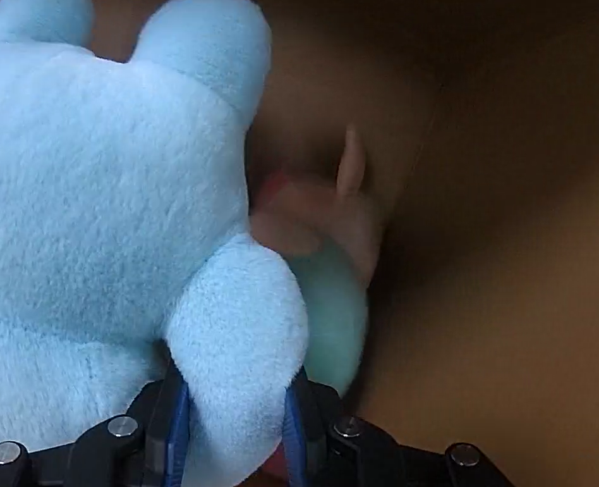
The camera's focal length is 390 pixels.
Q1. How much distance separates the camera from pixel (177, 281), in inches? No need to be exact.
A1. 4 inches

Q2. Measure the straight-line distance from pixel (108, 98) to pixel (398, 119). [inches] No need to be exact.
A2. 11 inches

Q3. How far is pixel (177, 281) from pixel (429, 407), in inches? No need to be exact.
A3. 6 inches

Q4. how far is it pixel (294, 128) to pixel (467, 160)
[inches] No need to be exact.
A4. 6 inches

